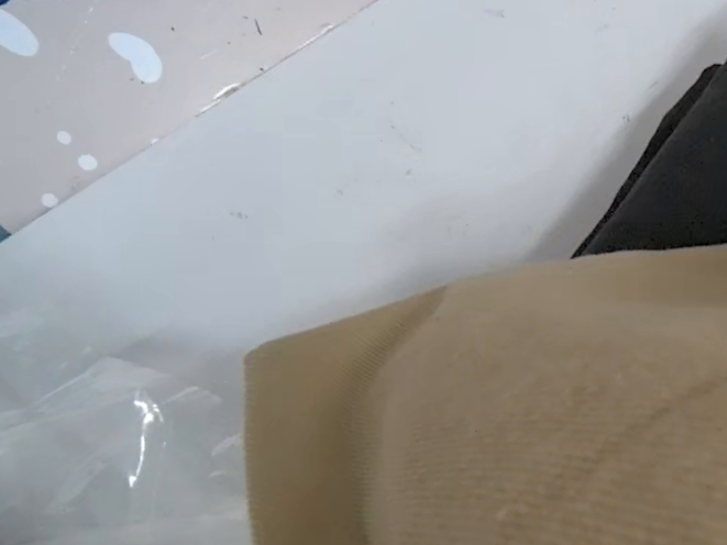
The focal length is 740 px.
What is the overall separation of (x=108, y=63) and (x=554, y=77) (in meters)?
0.24

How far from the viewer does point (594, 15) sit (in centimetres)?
41.3

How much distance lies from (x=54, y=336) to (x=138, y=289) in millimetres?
43

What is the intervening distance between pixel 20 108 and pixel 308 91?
5.74 inches

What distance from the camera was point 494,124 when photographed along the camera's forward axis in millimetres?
400

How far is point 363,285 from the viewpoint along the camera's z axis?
0.38 m

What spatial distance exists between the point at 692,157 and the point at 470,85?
174 mm

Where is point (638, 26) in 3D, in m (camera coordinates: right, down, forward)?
(0.146, -0.126, 0.397)

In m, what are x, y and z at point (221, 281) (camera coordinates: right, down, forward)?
(-0.063, 0.007, 0.415)

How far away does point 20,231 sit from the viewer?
1.697ft

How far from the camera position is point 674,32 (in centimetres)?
38.6

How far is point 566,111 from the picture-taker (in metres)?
0.39

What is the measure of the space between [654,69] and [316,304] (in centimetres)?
20.5

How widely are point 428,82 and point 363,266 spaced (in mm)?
110

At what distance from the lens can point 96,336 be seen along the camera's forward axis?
427mm

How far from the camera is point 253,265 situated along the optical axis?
0.41 meters

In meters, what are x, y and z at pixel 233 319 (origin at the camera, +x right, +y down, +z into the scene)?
(-0.056, 0.023, 0.399)

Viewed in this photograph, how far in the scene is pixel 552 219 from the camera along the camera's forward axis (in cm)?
35.8
